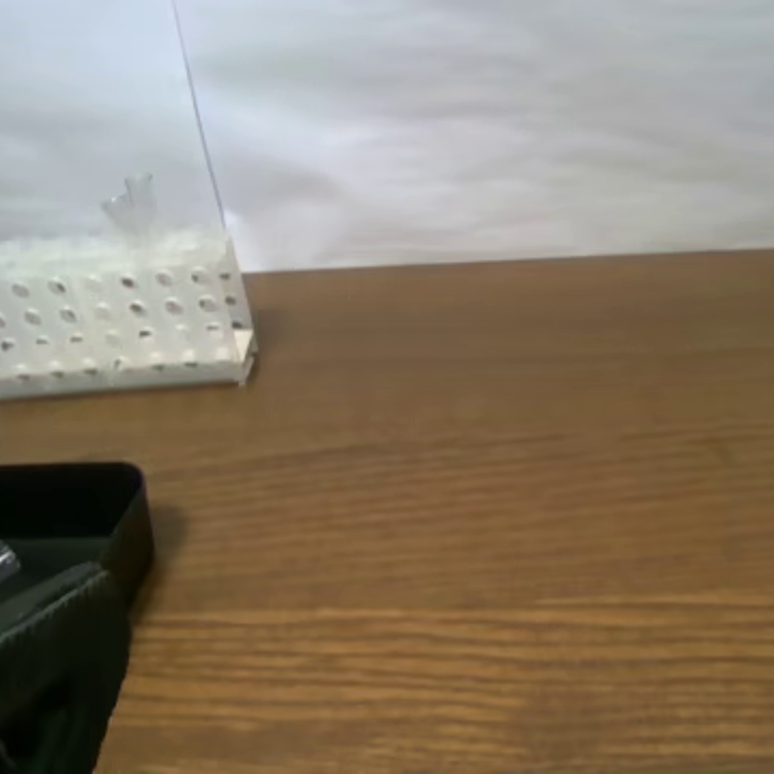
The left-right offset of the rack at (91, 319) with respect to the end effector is ten inches to the left.
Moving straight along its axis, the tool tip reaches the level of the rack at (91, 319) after thirteen inches.
